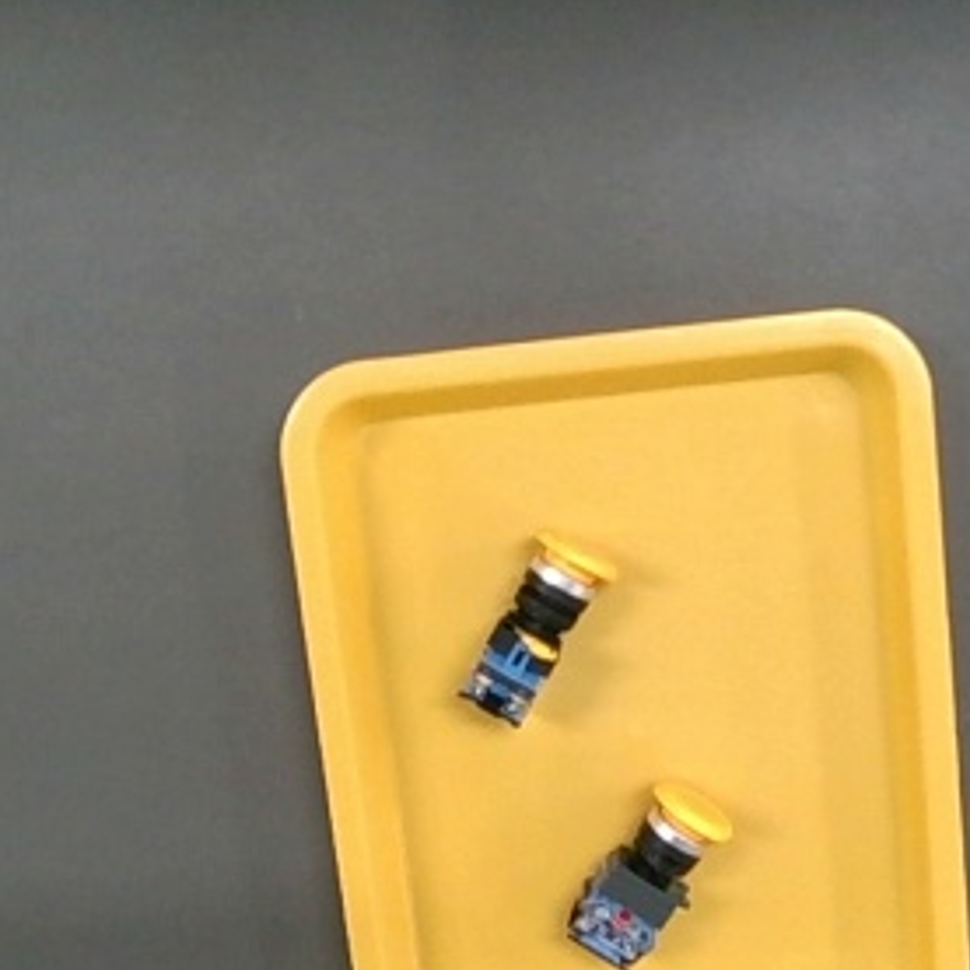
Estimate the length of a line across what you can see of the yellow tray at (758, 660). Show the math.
True size ≈ 26.6 cm
Edge pixels: (322, 752), (949, 691)
Size in pixels = √((949 − 322)² + (752 − 691)²) = 630 px
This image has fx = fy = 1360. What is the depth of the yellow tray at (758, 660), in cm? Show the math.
Depth = focal length × true size ÷ size in pixels = 1360 × 26.6 ÷ 630 = 57.4 cm
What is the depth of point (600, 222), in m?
0.56
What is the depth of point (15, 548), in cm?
59.0
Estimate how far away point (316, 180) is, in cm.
56.4
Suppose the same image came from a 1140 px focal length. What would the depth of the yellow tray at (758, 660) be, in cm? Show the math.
Depth = focal length × true size ÷ size in pixels = 1140 × 26.6 ÷ 630 = 48.1 cm
